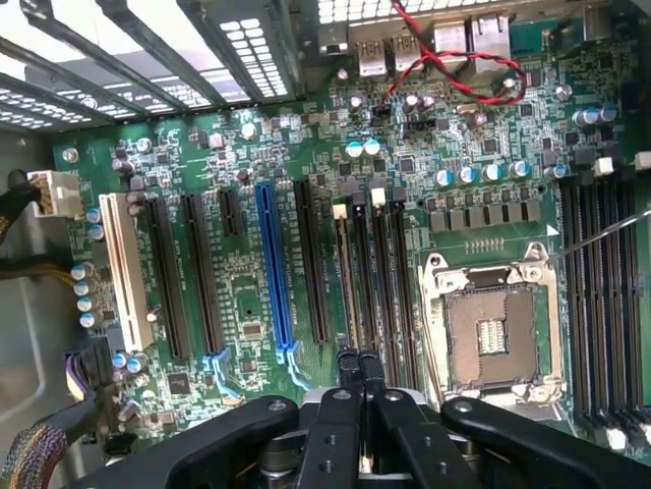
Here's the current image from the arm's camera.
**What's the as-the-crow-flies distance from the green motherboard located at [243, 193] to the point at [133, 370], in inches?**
About 4.6 in

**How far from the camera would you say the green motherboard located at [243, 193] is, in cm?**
About 22.2 cm

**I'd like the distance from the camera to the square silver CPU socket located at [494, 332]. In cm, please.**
About 22.6 cm

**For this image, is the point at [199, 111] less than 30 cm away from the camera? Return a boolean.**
True

